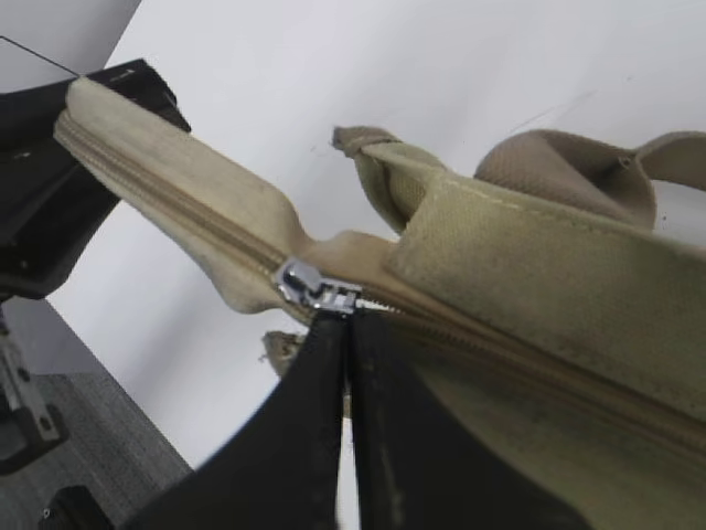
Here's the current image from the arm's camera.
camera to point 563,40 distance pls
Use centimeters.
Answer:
That's 34.2 cm.
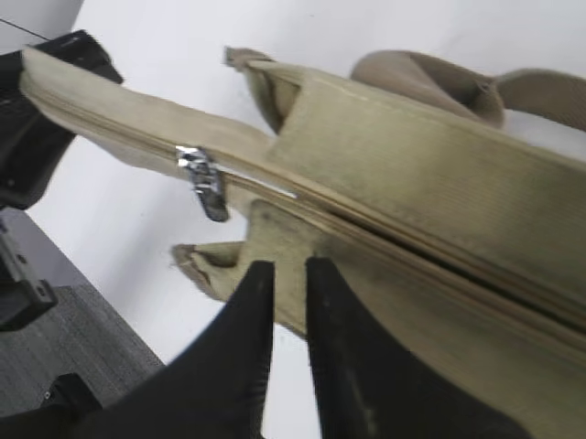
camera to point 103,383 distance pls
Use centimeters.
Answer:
That's 143.3 cm.
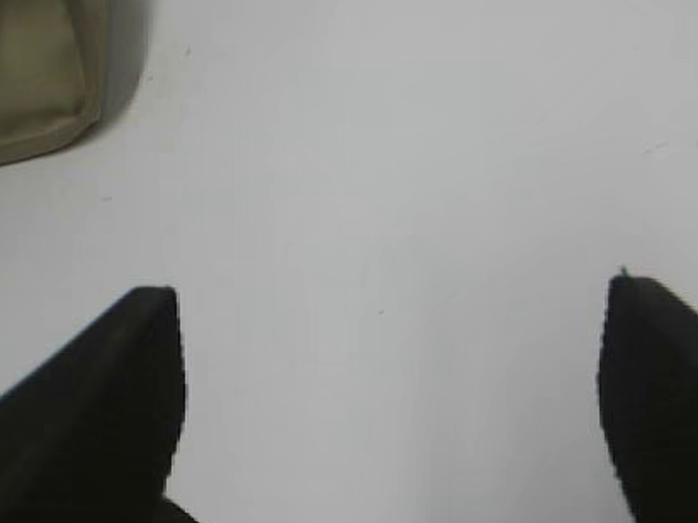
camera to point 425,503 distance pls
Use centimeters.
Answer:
That's 33.9 cm.
